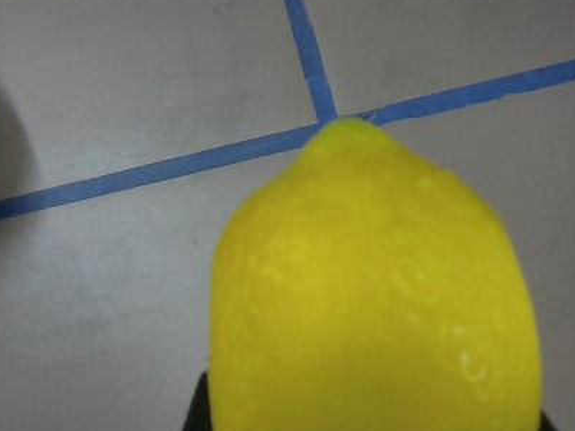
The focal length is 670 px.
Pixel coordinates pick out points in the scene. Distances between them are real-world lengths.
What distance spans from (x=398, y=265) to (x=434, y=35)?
0.214 metres

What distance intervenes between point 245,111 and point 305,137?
3.2 centimetres

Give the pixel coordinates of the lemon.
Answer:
(377, 321)

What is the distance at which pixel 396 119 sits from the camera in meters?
0.318

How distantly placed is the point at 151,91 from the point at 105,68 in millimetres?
23

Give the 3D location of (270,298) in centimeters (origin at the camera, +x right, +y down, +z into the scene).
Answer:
(-0.3, 1.4, 11.8)

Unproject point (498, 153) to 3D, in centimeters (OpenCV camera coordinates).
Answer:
(10.3, -3.1, 32.3)

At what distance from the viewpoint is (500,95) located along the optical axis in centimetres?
31.2

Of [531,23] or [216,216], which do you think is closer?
[531,23]

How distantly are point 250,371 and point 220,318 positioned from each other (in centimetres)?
1.3

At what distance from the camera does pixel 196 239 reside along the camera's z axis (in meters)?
0.345

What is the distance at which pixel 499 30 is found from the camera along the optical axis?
11.82 inches

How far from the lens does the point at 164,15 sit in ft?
0.990

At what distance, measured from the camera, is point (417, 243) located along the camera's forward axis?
0.117 m

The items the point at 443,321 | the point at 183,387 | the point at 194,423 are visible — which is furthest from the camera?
the point at 183,387

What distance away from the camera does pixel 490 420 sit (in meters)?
0.114

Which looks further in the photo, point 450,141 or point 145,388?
point 145,388

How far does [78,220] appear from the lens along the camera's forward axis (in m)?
0.343
